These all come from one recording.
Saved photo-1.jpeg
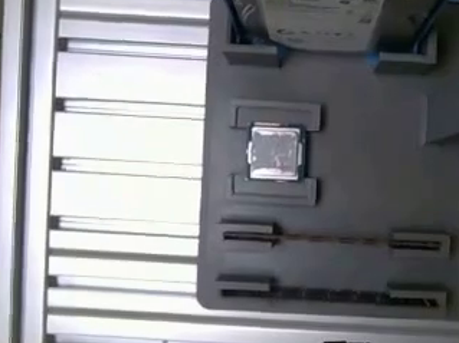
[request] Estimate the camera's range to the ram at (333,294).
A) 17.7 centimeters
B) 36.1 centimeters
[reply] B) 36.1 centimeters
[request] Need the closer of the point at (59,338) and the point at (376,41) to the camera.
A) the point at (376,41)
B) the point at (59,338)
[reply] A) the point at (376,41)
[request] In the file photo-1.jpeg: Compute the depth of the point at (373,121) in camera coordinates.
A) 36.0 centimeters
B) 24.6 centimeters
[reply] A) 36.0 centimeters
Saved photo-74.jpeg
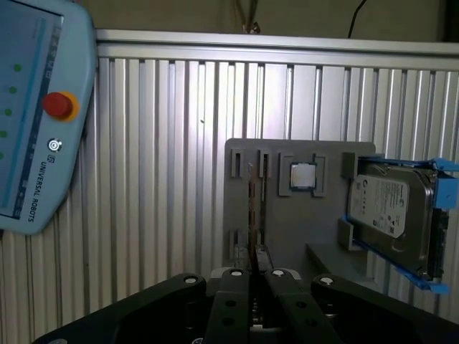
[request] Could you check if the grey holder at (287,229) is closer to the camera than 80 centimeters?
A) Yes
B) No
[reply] A) Yes
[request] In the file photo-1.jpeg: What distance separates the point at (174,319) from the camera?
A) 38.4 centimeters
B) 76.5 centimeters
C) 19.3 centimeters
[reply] A) 38.4 centimeters
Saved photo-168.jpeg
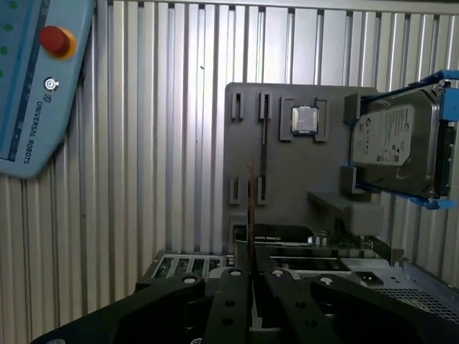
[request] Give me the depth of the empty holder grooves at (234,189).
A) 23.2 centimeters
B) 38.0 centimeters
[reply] B) 38.0 centimeters
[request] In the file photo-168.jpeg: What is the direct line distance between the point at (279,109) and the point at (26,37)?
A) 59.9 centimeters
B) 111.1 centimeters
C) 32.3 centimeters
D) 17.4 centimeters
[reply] C) 32.3 centimeters
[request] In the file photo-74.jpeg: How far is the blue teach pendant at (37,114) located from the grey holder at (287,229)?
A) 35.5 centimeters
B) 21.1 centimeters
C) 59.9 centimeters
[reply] A) 35.5 centimeters
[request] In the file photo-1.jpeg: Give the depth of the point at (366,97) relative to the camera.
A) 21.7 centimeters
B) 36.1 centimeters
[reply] B) 36.1 centimeters
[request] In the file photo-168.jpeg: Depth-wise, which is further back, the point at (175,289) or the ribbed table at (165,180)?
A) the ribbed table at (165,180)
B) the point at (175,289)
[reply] A) the ribbed table at (165,180)
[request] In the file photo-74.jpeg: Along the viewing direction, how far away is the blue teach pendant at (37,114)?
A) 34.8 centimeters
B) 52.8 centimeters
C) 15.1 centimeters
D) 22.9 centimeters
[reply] A) 34.8 centimeters
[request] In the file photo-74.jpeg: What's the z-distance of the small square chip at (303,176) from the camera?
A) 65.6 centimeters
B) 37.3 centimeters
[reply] B) 37.3 centimeters
